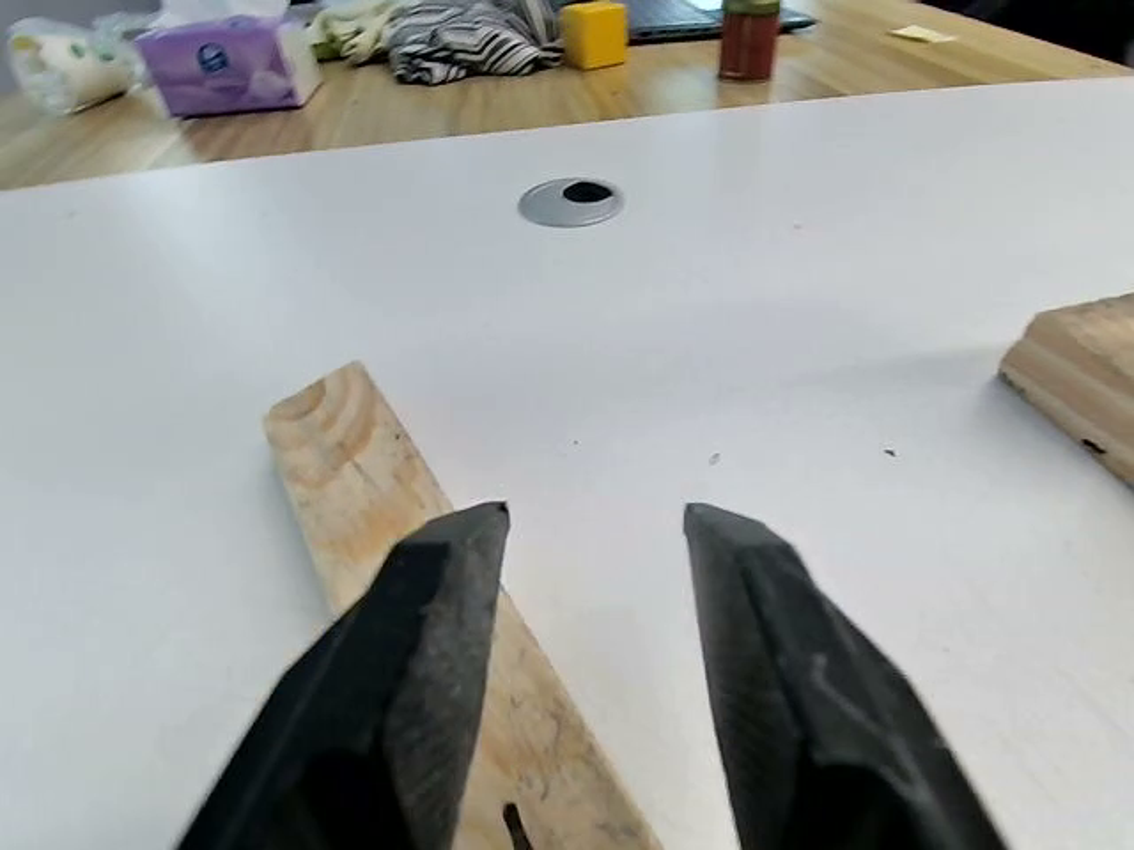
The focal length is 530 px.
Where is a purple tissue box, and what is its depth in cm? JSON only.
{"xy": [241, 62], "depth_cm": 46.0}
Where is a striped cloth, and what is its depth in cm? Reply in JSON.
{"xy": [438, 39], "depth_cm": 52.9}
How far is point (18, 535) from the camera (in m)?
0.164
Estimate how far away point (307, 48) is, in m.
0.491
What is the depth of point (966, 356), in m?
0.200
